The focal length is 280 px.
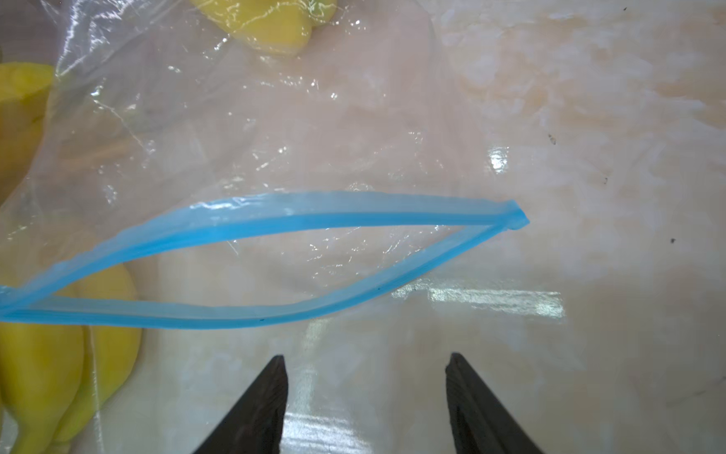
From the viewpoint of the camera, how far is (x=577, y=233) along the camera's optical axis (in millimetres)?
159

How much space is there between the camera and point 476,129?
18.6 cm

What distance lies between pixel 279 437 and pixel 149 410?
0.138 m

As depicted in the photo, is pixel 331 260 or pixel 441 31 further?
pixel 441 31

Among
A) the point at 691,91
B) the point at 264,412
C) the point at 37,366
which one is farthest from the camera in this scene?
the point at 691,91

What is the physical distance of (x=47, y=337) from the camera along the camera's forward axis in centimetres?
14.0

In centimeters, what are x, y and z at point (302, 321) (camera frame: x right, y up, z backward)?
(-3.7, -5.4, -17.4)

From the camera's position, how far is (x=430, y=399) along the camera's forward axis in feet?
0.500

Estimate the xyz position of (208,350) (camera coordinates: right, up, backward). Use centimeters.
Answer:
(-9.8, -7.3, -18.0)

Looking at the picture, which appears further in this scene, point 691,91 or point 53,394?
point 691,91

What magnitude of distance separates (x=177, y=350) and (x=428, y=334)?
160 millimetres

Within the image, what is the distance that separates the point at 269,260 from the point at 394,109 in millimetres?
131

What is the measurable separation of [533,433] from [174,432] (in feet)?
0.655

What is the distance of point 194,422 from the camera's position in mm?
171

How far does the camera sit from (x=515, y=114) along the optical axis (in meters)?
0.185

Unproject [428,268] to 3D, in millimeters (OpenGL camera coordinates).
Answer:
(39, -23, -168)

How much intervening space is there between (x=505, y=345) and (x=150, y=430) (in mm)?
214

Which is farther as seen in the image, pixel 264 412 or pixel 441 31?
pixel 441 31

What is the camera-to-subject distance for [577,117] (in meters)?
0.177

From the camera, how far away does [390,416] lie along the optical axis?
0.154m

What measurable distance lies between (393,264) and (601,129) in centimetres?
15.3

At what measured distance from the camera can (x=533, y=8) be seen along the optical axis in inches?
8.07

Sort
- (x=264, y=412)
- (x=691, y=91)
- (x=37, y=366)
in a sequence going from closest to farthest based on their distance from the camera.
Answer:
(x=264, y=412), (x=37, y=366), (x=691, y=91)
